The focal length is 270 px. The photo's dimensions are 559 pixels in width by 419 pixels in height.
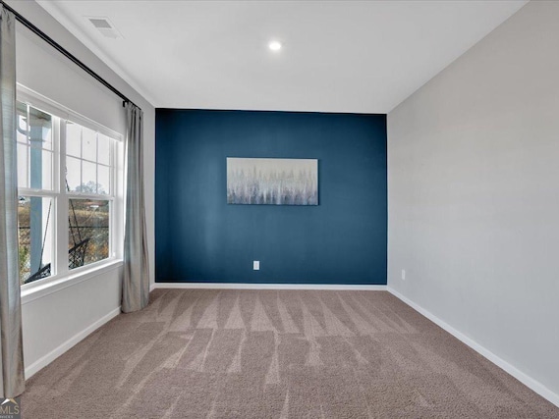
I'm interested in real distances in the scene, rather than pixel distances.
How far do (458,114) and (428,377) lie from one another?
236cm

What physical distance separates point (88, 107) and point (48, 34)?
633 mm

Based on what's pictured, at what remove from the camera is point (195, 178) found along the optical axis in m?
4.12

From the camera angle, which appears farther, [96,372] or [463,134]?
[463,134]

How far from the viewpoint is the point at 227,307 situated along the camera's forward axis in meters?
3.35

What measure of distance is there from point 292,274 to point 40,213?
3124 mm

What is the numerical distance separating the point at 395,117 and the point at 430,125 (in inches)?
37.1

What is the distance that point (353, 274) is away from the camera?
4.25m

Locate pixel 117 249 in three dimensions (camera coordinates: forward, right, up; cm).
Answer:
(315, -193, -48)

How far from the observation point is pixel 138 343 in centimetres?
241

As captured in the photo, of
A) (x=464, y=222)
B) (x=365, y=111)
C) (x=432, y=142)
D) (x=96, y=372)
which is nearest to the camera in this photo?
(x=96, y=372)

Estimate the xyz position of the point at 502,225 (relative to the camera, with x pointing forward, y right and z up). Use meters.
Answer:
(2.19, 1.77, -0.13)

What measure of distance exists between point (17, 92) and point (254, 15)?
1.79 metres

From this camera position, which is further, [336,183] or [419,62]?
[336,183]

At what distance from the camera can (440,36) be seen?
2.32 metres

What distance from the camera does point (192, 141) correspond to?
411cm

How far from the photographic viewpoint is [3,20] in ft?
5.18

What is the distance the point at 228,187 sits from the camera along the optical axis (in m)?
4.11

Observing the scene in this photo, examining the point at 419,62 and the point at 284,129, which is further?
the point at 284,129

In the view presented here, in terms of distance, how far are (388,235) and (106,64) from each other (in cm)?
425

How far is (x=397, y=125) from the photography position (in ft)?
12.9

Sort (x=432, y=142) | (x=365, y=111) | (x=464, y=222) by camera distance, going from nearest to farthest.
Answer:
(x=464, y=222) < (x=432, y=142) < (x=365, y=111)

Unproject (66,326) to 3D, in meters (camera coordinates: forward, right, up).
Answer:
(2.27, -1.84, -1.01)
